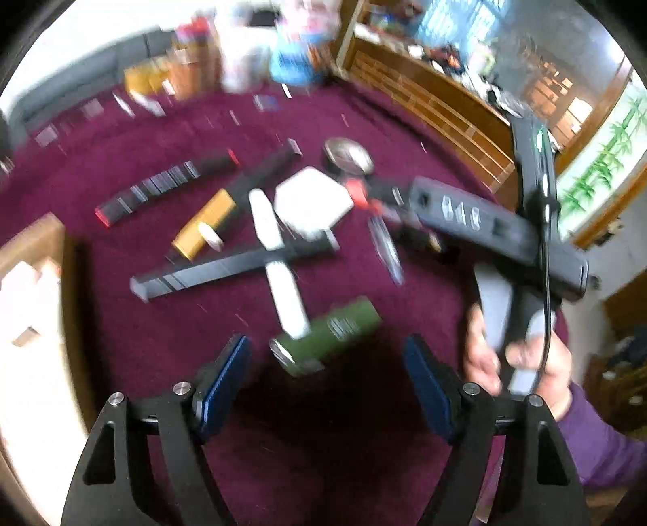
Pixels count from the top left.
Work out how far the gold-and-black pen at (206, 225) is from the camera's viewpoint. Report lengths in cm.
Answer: 17.9 cm
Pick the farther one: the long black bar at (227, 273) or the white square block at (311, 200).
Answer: The white square block
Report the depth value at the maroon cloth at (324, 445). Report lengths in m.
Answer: 0.137 m
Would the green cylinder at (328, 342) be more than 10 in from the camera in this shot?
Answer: No
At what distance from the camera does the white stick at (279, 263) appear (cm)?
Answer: 18.2 cm
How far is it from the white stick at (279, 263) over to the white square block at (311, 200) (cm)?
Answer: 6.3 cm
